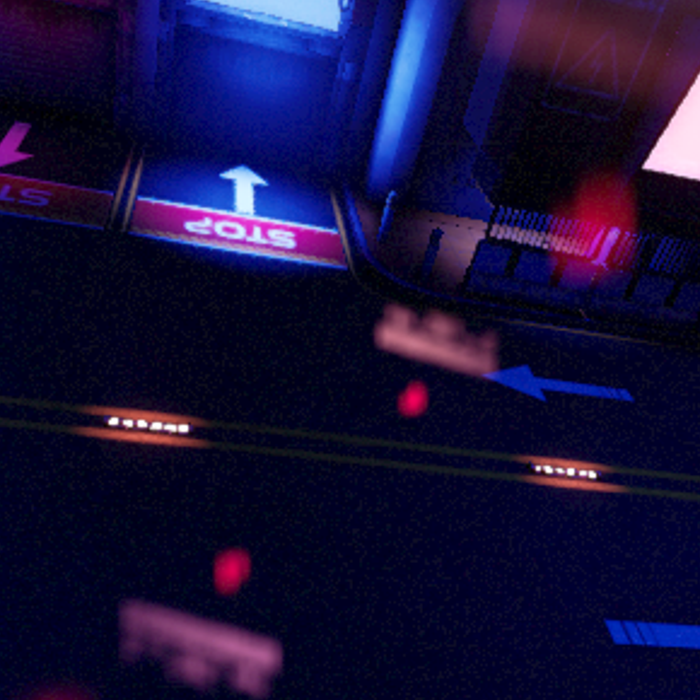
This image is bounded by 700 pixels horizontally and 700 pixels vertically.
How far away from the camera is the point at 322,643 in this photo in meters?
7.93

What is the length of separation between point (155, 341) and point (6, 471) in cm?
371

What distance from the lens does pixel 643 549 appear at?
10.6m

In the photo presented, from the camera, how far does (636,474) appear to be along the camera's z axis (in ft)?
39.9

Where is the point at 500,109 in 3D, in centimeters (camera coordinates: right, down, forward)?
(47, -72, 258)

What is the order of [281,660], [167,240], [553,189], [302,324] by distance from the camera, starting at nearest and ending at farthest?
[553,189]
[281,660]
[302,324]
[167,240]

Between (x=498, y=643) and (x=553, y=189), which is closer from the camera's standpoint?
(x=553, y=189)

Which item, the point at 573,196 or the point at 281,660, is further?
the point at 281,660

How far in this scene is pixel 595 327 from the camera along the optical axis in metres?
16.4

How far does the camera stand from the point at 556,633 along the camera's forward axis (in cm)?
883

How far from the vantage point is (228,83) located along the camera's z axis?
65.9ft

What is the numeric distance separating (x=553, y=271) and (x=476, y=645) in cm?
958

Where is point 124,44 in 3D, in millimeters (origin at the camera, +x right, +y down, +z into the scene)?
(-5196, -6788, 18979)

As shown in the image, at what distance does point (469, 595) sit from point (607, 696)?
1892mm

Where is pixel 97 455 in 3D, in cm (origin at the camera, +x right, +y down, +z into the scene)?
(-322, 138, 970)

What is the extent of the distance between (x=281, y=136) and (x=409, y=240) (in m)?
5.28

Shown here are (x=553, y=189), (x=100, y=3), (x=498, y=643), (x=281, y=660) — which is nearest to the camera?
(x=553, y=189)

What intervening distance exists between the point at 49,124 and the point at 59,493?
12891mm

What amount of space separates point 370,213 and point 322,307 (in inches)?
189

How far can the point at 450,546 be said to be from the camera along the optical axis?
9719mm

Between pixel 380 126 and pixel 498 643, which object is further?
pixel 380 126

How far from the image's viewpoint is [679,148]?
277cm

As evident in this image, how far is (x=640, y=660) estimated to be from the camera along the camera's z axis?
8766 mm
